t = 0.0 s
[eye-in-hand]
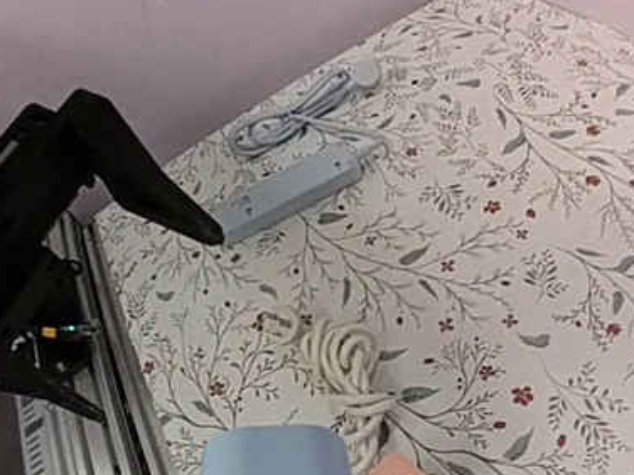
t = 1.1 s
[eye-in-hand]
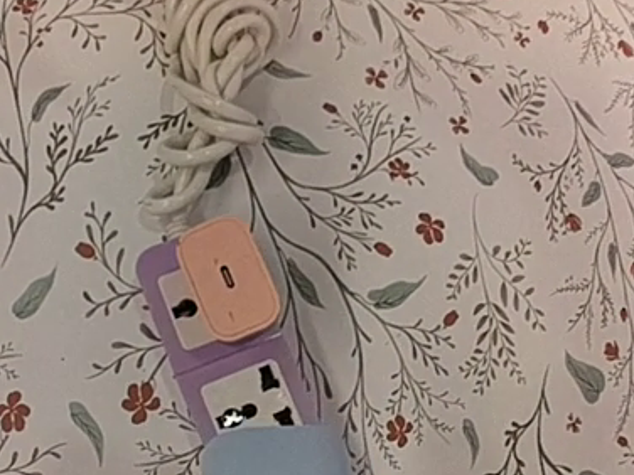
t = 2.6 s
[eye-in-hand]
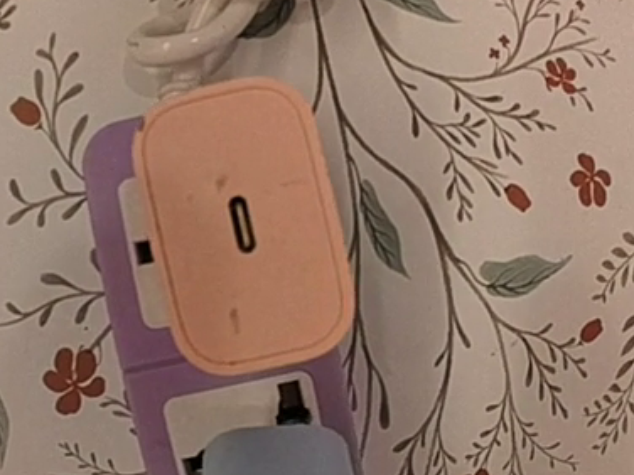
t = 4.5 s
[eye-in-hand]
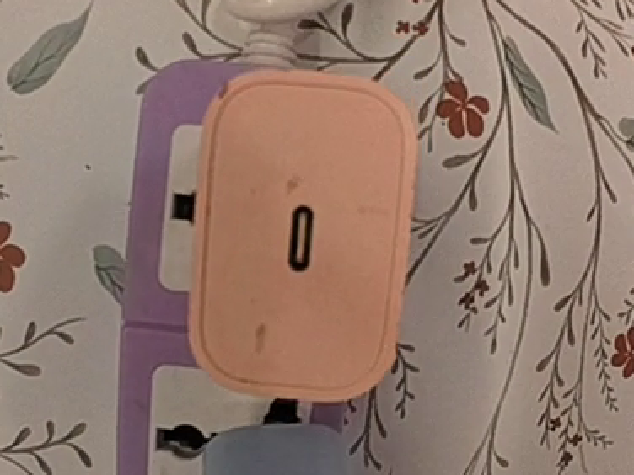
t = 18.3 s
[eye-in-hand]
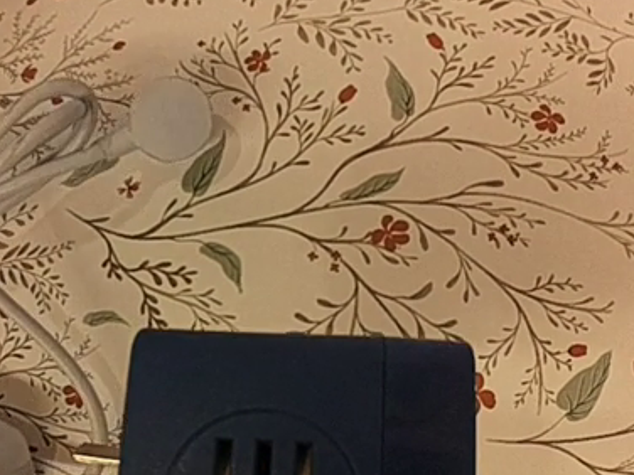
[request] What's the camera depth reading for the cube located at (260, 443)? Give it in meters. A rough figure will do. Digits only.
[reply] 0.09
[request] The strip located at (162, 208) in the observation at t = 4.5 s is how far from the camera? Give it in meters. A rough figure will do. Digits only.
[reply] 0.11
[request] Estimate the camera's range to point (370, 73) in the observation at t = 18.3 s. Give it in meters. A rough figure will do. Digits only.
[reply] 0.26
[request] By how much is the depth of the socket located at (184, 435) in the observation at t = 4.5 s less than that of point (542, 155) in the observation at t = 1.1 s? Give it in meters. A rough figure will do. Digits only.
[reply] 0.22
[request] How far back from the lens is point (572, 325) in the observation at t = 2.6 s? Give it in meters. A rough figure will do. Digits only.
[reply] 0.17
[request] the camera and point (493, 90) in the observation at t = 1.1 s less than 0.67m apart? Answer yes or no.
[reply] yes
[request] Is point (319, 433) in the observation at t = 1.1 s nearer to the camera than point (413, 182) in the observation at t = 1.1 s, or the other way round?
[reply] point (319, 433) in the observation at t = 1.1 s
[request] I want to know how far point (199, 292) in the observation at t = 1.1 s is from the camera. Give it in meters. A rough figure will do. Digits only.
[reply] 0.20
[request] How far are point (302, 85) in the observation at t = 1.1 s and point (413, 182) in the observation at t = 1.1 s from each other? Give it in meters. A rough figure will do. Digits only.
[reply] 0.08
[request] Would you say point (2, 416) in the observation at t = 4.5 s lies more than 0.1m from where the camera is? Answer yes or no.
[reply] yes
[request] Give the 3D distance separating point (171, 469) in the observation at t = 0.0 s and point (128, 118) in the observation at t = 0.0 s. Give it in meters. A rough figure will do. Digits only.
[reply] 0.51
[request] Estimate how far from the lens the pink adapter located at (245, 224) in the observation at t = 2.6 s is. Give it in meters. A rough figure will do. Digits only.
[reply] 0.08
